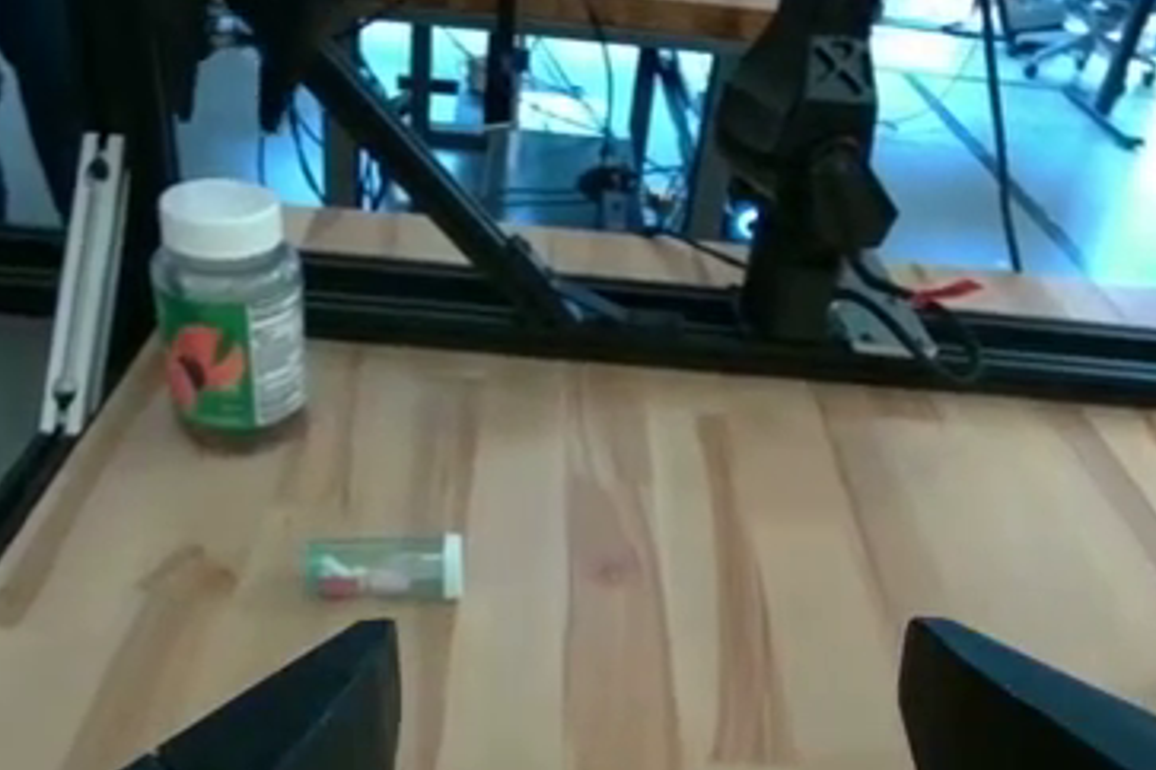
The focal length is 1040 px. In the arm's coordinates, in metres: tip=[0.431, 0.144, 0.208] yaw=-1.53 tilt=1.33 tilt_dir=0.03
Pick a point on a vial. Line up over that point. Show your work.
Vial: pixel (355, 567)
Going straight down, the gripper lands: below the image
Offset right in the image: about -0.089 m
Offset up in the image: about 0.250 m
Image right, in the arm's axes = (cos(yaw), sin(yaw)) = (cos(-1.53), sin(-1.53)) = (0.041, -0.999)
Image up, in the arm's axes = (-sin(yaw), cos(yaw)) = (0.999, 0.041)
Move = offset right * image right + offset up * image up = -0.089 * (0.041, -0.999) + 0.250 * (0.999, 0.041) = (0.246, 0.099) m
Target = tip + move = (0.431, 0.144) + (0.246, 0.099) = (0.677, 0.243) m
Distance to move = sqrt(0.246^2 + 0.099^2) = 0.265 m
Lined up before moving (within 0.02 m)? 0.265 >= 0.02, so no
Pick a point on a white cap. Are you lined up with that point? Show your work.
White cap: pixel (221, 214)
Going straight down, the gripper lands: below the image
Offset right in the image: about -0.158 m
Offset up in the image: about 0.344 m
Image right, in the arm's axes = (cos(yaw), sin(yaw)) = (cos(-1.53), sin(-1.53)) = (0.041, -0.999)
Image up, in the arm's axes = (-sin(yaw), cos(yaw)) = (0.999, 0.041)
Move = offset right * image right + offset up * image up = -0.158 * (0.041, -0.999) + 0.344 * (0.999, 0.041) = (0.337, 0.172) m
Target = tip + move = (0.431, 0.144) + (0.337, 0.172) = (0.768, 0.316) m
Distance to move = sqrt(0.337^2 + 0.172^2) = 0.378 m
Lined up (within 0.02 m)? 0.378 >= 0.02, so no
